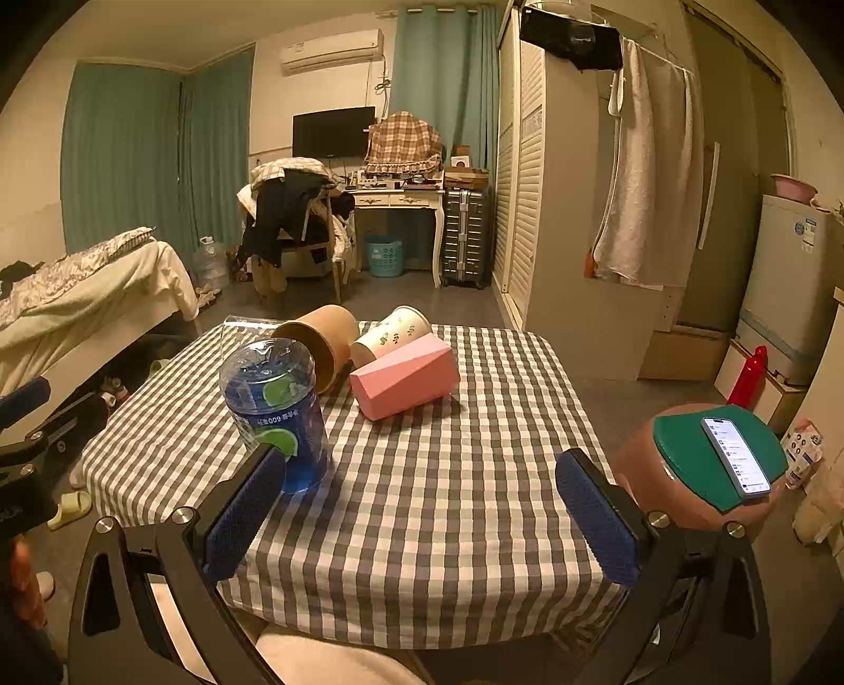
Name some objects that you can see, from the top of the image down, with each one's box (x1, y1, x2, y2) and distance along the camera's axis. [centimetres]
black suitcase: [441, 188, 492, 288], 220.8 cm
blue plastic basket: [366, 236, 404, 278], 243.9 cm
brown paper cup: [273, 305, 359, 394], 32.9 cm
white paper cup: [350, 306, 432, 368], 37.1 cm
pink box: [350, 333, 459, 420], 31.0 cm
blue plastic bottle: [219, 338, 330, 494], 19.1 cm
pink stool: [609, 404, 785, 535], 35.9 cm

